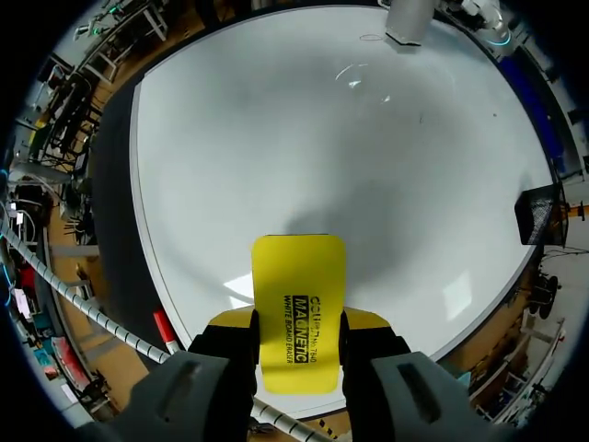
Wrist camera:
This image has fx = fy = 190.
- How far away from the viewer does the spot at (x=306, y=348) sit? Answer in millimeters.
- about 87 mm
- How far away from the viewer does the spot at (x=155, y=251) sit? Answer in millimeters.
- about 163 mm
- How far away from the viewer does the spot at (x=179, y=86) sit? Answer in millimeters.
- about 179 mm
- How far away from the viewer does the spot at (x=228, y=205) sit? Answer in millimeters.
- about 164 mm
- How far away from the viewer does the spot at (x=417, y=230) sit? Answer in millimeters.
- about 157 mm
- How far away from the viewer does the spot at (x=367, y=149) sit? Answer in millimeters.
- about 163 mm
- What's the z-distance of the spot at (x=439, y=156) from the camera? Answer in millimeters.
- about 160 mm
